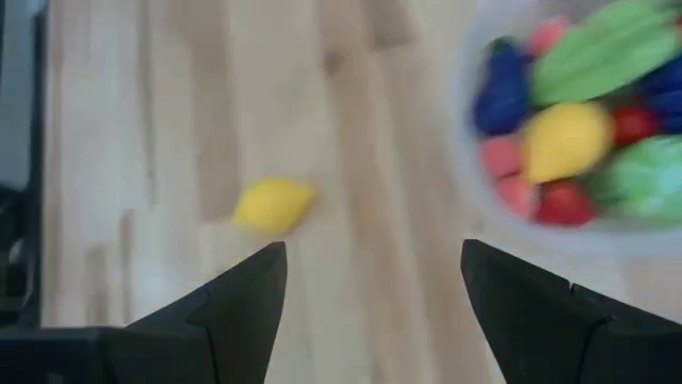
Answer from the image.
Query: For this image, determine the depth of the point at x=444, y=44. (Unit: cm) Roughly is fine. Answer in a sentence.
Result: In camera coordinates, the point at x=444, y=44 has a depth of 28 cm.
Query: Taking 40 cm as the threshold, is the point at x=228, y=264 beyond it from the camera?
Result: No
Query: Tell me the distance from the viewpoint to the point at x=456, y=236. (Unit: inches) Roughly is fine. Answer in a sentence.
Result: In this image, the depth of the point at x=456, y=236 is roughly 10 in.
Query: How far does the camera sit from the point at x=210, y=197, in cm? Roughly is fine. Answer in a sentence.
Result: The point at x=210, y=197 appears at a camera distance of 31 cm.
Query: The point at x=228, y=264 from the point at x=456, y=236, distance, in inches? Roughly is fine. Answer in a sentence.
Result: In the real scene, the point at x=228, y=264 and the point at x=456, y=236 are separated by 7 in, point to point.
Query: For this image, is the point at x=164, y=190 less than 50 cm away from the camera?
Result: Yes
